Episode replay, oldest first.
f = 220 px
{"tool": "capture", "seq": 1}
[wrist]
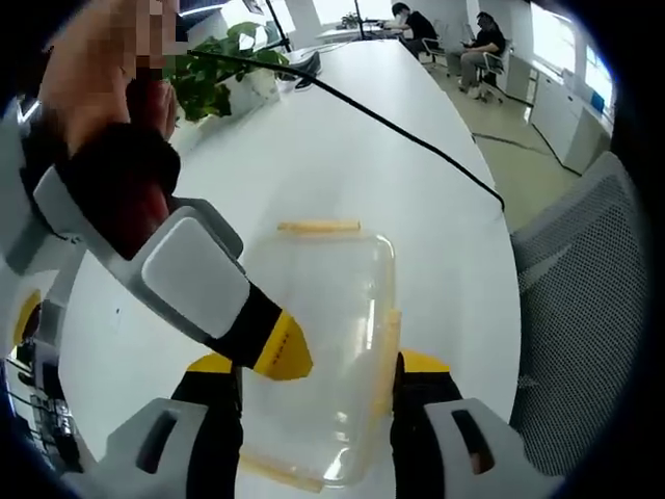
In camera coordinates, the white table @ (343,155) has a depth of 30.0 cm.
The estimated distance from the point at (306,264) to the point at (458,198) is 19.6 cm.
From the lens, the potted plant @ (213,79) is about 34.9 cm away.
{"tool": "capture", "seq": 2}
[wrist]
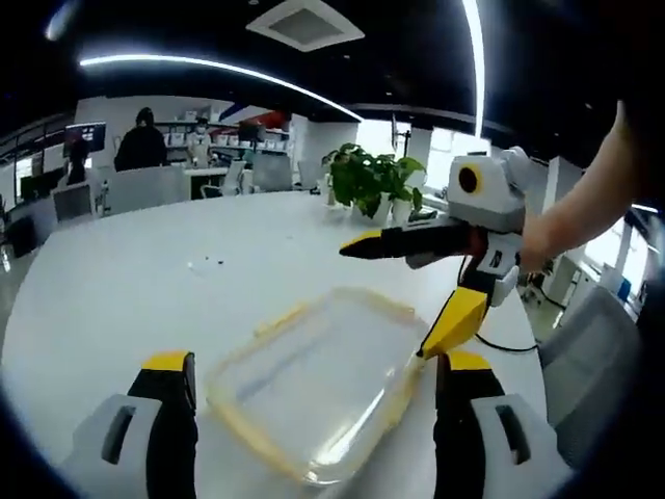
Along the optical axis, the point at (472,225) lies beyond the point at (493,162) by 4.1 cm.
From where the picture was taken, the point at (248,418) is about 13.8 cm away.
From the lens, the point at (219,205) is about 78.9 cm away.
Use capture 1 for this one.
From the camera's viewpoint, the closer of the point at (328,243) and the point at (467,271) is the point at (467,271).
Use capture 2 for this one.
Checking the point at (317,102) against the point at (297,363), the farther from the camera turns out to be the point at (317,102).
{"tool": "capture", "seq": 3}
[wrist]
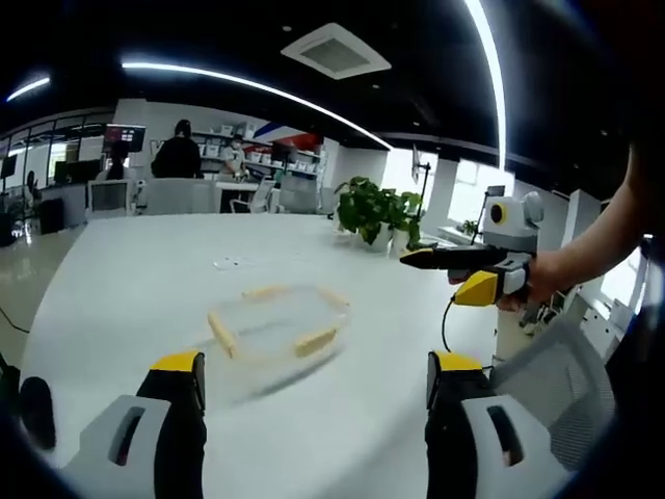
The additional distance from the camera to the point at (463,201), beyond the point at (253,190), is 130.0 cm.
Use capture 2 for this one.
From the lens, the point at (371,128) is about 529.4 cm away.
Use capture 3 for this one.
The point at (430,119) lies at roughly 350.0 cm from the camera.
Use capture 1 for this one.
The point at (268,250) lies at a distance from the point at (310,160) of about 15.4 cm.
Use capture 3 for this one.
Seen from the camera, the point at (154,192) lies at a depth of 97.0 cm.
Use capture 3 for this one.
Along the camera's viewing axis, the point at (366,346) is 33.1 cm out.
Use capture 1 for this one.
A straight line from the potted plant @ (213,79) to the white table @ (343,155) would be 39.8 cm long.
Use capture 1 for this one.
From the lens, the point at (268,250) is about 24.8 cm away.
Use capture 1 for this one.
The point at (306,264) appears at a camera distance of 22.7 cm.
